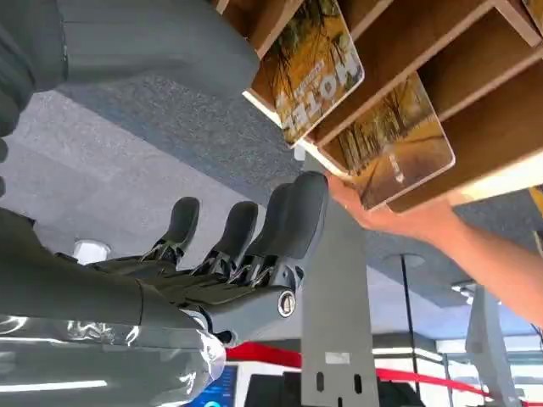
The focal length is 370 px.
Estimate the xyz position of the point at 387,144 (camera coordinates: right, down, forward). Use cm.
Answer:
(5.8, -2.9, 18.5)

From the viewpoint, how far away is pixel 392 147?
0.598 feet

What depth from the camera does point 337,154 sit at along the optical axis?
0.21 m

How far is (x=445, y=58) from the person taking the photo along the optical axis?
0.580ft

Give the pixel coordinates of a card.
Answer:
(394, 153)

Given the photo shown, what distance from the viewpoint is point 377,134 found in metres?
0.19

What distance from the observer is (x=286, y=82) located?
0.604 ft

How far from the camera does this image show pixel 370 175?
193 mm

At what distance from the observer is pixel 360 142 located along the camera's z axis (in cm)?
19.9

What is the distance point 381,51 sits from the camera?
0.568ft
